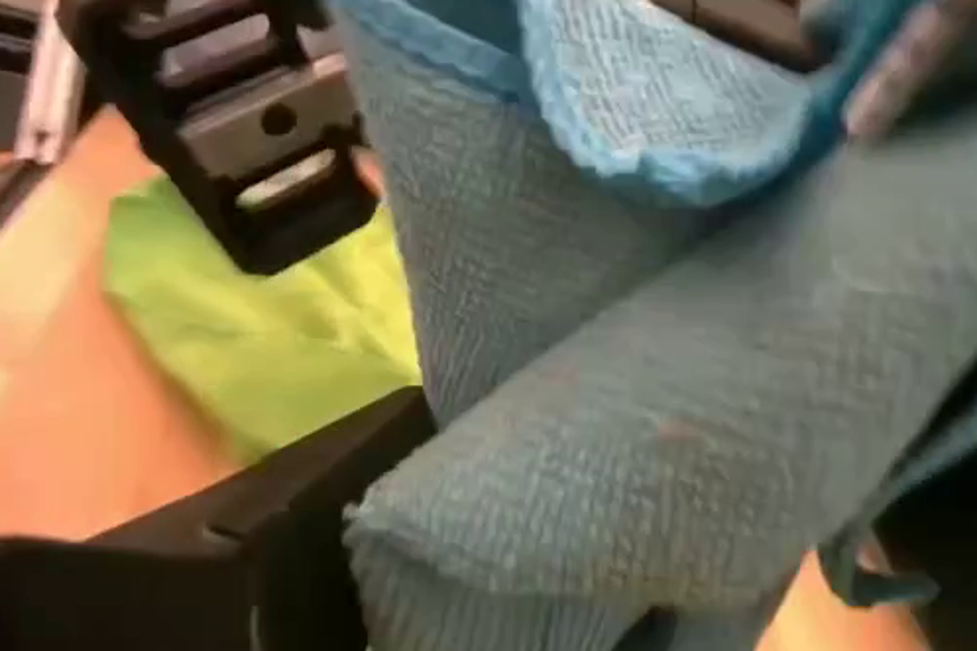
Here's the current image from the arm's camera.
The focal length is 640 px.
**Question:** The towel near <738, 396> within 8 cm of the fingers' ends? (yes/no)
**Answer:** Yes.

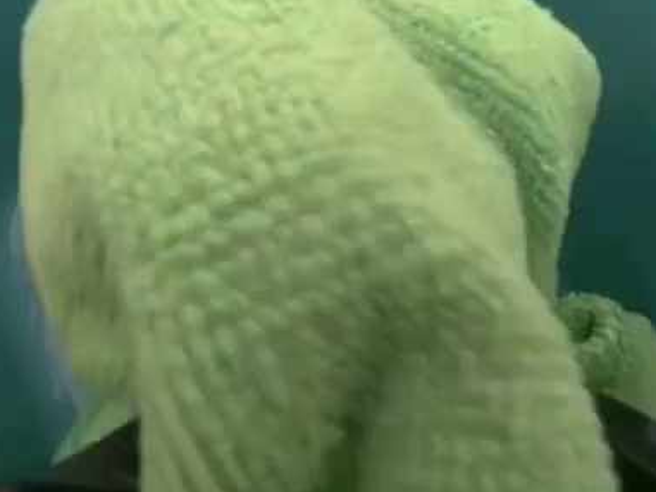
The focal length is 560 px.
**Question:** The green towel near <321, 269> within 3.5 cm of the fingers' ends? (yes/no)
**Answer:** No.

